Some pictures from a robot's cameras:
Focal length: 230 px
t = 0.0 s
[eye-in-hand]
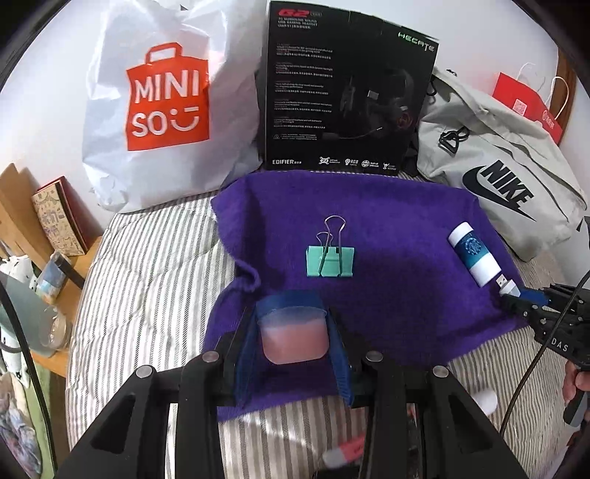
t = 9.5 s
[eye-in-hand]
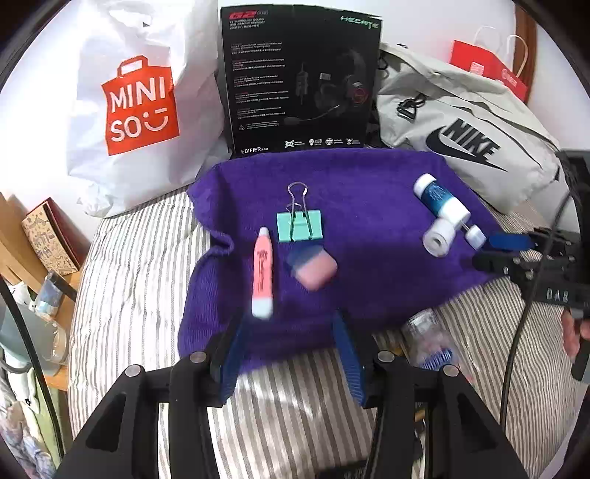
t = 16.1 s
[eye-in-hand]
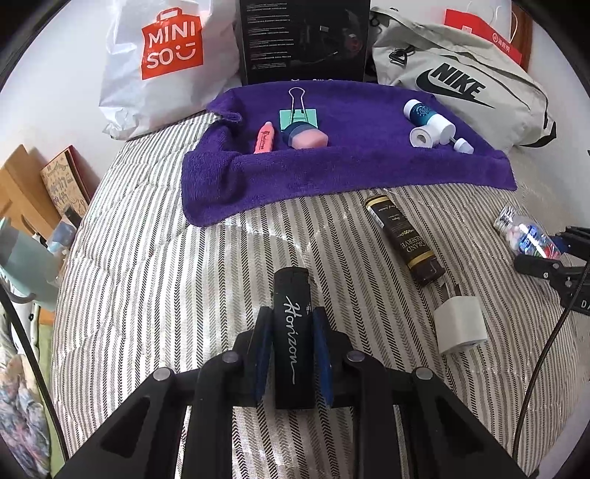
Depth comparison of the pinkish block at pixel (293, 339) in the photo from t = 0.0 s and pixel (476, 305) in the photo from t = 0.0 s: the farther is pixel (476, 305) in the photo from t = 0.0 s.
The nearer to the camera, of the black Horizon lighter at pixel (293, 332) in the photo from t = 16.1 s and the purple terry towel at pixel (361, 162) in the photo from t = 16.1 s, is the black Horizon lighter.
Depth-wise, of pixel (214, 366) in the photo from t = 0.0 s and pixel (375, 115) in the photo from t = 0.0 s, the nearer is pixel (214, 366) in the photo from t = 0.0 s.
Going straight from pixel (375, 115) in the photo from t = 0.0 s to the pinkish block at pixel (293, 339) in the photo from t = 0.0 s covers 280 mm.
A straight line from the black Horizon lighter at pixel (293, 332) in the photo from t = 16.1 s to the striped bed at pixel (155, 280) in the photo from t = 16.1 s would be 106 mm long.
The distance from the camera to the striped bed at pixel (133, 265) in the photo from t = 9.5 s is 205 mm.
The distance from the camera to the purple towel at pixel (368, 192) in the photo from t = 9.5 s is 262 mm.
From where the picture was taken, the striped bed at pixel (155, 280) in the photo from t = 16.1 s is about 142 mm away.
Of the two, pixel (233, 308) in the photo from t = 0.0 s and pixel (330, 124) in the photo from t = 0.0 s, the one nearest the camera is pixel (233, 308) in the photo from t = 0.0 s.
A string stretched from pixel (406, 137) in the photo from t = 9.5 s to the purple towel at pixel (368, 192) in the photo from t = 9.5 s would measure 143 mm.
